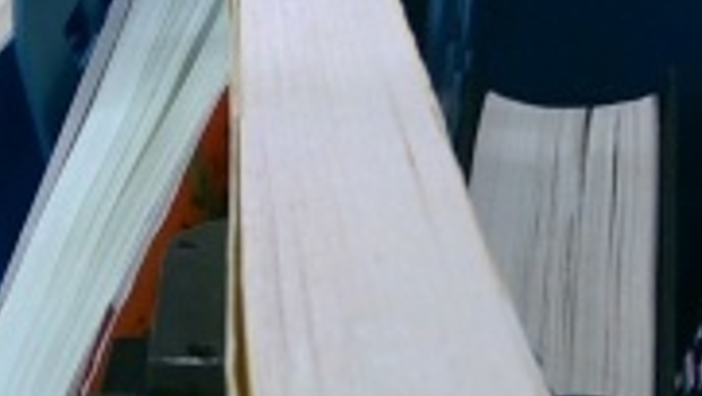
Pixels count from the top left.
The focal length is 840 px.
(1) Tell me the distance from the viewpoint to pixel (114, 44).
Solution: 7 inches
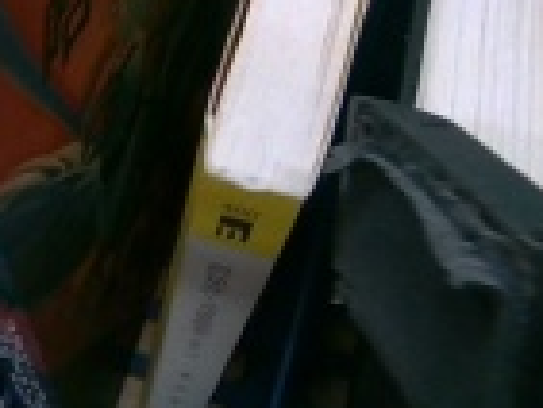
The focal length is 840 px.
(2) Tell me the distance from the viewpoint to pixel (82, 240).
Solution: 8 inches
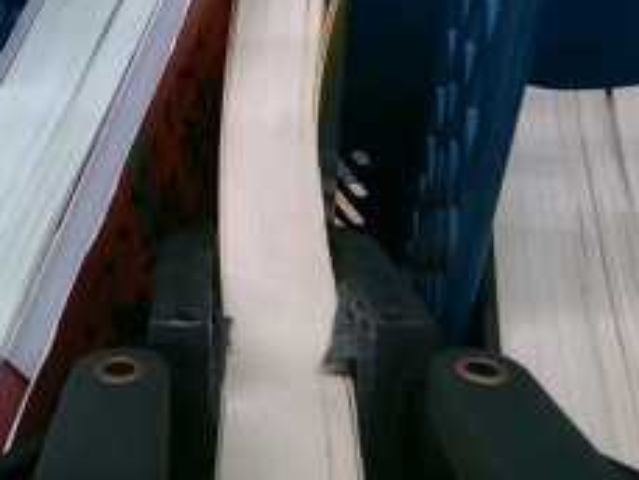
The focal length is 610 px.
(3) Tell me the distance from the viewpoint to pixel (548, 185).
Solution: 5 inches
